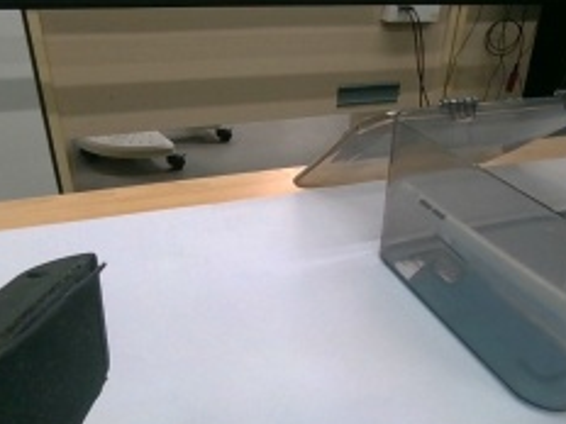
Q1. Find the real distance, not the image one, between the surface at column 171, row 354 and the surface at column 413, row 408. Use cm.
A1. 12.3cm

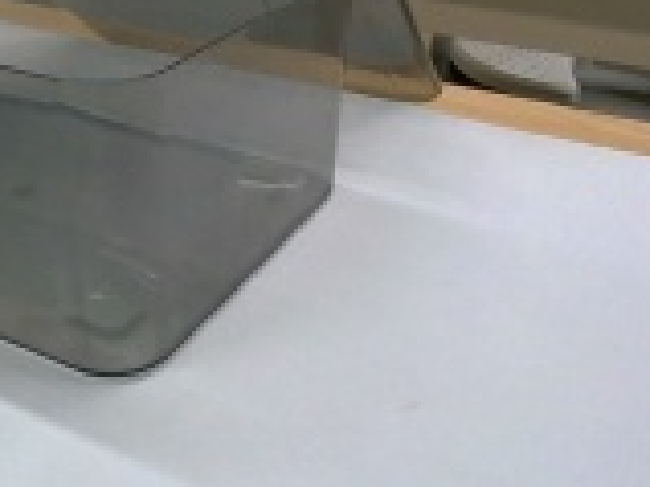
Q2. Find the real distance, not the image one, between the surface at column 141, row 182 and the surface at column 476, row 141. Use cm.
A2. 23.8cm

